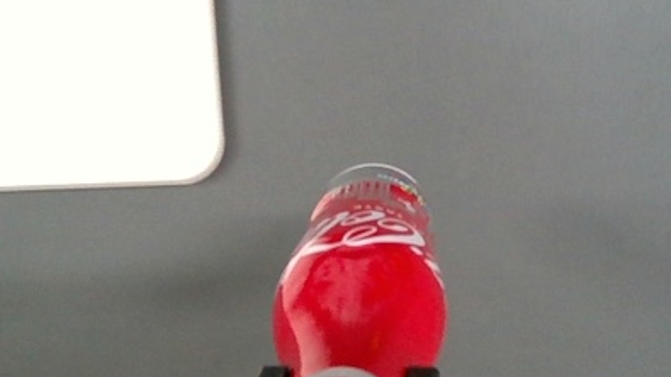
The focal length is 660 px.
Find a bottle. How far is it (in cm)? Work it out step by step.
Position in the image: (359, 298)
Edge pixels: (277, 355), (435, 359)
Apparent size = √((435 − 277)² + (359 − 355)²) = 158 px
True size ≈ 4.1 cm
Distance from the camera = focal length × true size / apparent size = 660 × 4.1 / 158 = 17.1 cm
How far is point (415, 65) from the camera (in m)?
0.49
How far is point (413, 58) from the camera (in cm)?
49.4
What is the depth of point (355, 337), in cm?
15.7
